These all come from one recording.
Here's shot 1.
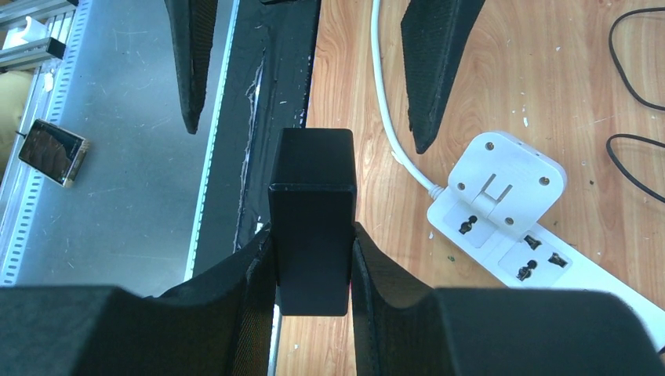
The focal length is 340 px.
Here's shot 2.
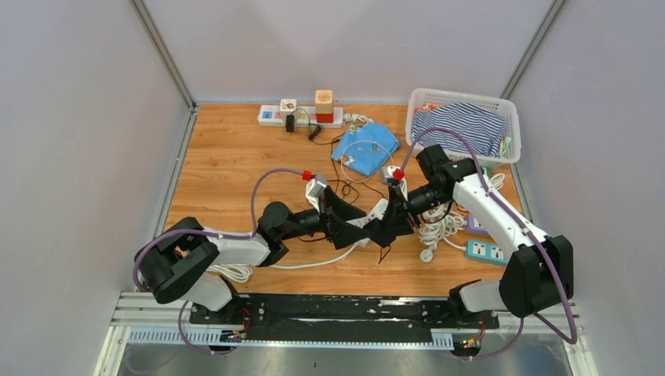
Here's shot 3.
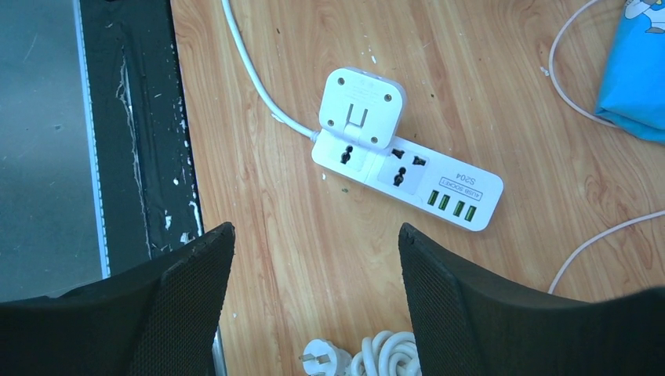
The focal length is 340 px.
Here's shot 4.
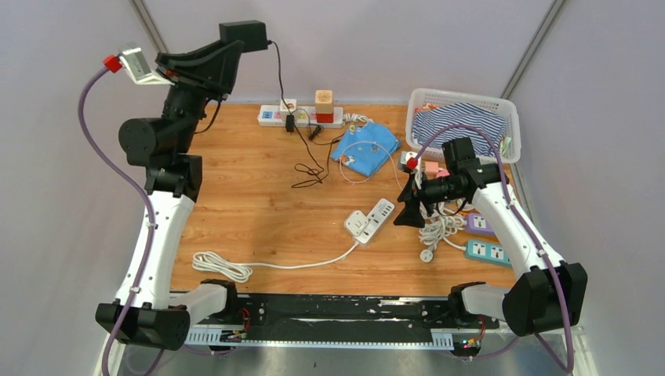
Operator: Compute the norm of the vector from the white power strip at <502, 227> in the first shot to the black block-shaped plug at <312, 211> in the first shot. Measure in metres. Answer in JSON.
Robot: {"result_m": 0.177}
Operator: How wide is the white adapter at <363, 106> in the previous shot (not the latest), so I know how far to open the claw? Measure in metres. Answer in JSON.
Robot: {"result_m": 0.065}
